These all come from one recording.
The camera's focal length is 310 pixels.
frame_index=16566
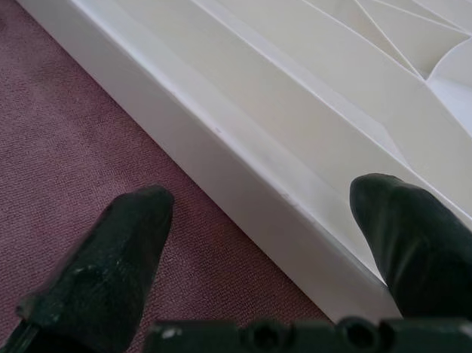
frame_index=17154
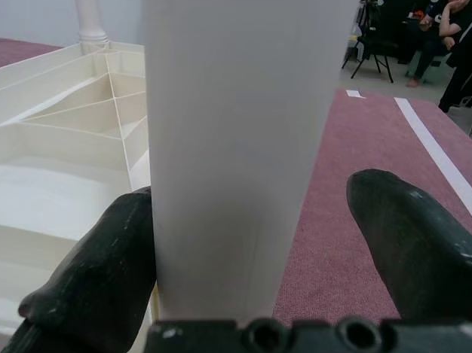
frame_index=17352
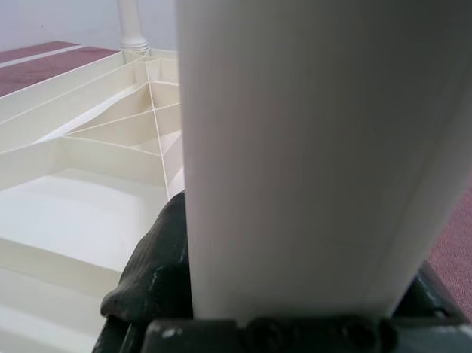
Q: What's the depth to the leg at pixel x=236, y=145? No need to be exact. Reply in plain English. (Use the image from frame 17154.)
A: Its depth is about 56 millimetres.
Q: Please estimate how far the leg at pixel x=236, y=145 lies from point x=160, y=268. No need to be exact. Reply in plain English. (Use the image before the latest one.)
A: About 40 millimetres apart.
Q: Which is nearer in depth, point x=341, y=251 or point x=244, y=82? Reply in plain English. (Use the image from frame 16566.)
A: Should be point x=341, y=251.
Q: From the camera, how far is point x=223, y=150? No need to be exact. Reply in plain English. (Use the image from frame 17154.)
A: Roughly 57 millimetres.
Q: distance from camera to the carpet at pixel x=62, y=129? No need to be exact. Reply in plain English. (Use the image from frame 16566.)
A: Maybe 141 millimetres.
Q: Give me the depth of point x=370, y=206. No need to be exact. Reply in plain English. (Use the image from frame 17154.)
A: About 87 millimetres.
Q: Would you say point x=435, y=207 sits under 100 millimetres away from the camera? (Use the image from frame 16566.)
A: yep
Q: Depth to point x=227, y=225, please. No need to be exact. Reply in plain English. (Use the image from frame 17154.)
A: Somewhere near 65 millimetres.
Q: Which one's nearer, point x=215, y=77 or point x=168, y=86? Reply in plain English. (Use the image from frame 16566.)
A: Point x=168, y=86 is closer.
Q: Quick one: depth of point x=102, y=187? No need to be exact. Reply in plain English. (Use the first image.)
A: Point x=102, y=187 sits about 128 millimetres away.
